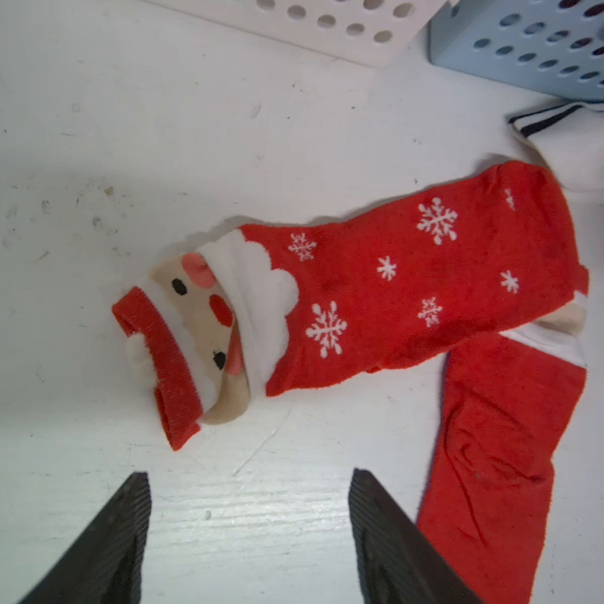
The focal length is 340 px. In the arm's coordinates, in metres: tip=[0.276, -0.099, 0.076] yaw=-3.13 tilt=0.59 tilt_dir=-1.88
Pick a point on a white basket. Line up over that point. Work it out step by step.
White basket: at (357, 30)
Spot straight below the gripper: (222, 423)
Error right in the picture ≈ 0.062 m
Error up in the picture ≈ 0.177 m
Picture right, in the arm's axes = (cos(yaw), sin(yaw)) = (cos(-3.13), sin(-3.13)) = (-1.000, -0.012)
Picture up, in the arm's axes = (-sin(yaw), cos(yaw)) = (0.012, -1.000)
Move = error right × picture right + error up × picture up = 0.062 × (-1.000, -0.012) + 0.177 × (0.012, -1.000) = (-0.060, -0.178) m
Goal = tip + move = (0.276, -0.099) + (-0.060, -0.178) = (0.216, -0.277) m
Distance to move = √((-0.060)² + (-0.178)²) = 0.188 m
Already lined up (within 0.02 m)? 0.188 ≥ 0.02, so no
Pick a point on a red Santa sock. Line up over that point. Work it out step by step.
Red Santa sock: at (515, 374)
Spot straight below the gripper: (222, 423)
Error right in the picture ≈ 0.166 m
Error up in the picture ≈ 0.018 m
Picture right, in the arm's axes = (cos(yaw), sin(yaw)) = (cos(-3.13), sin(-3.13)) = (-1.000, -0.012)
Picture up, in the arm's axes = (-sin(yaw), cos(yaw)) = (0.012, -1.000)
Move = error right × picture right + error up × picture up = 0.166 × (-1.000, -0.012) + 0.018 × (0.012, -1.000) = (-0.166, -0.020) m
Goal = tip + move = (0.276, -0.099) + (-0.166, -0.020) = (0.110, -0.119) m
Distance to move = √((-0.166)² + (-0.020)²) = 0.167 m
Already lined up (within 0.02 m)? 0.167 ≥ 0.02, so no
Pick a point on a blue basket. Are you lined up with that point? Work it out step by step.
Blue basket: at (551, 47)
Spot straight below the gripper: (222, 423)
Error right in the picture ≈ 0.163 m
Error up in the picture ≈ 0.176 m
Picture right, in the arm's axes = (cos(yaw), sin(yaw)) = (cos(-3.13), sin(-3.13)) = (-1.000, -0.012)
Picture up, in the arm's axes = (-sin(yaw), cos(yaw)) = (0.012, -1.000)
Move = error right × picture right + error up × picture up = 0.163 × (-1.000, -0.012) + 0.176 × (0.012, -1.000) = (-0.161, -0.178) m
Goal = tip + move = (0.276, -0.099) + (-0.161, -0.178) = (0.115, -0.277) m
Distance to move = √((-0.161)² + (-0.178)²) = 0.240 m
Lined up (within 0.02 m)? 0.240 ≥ 0.02, so no
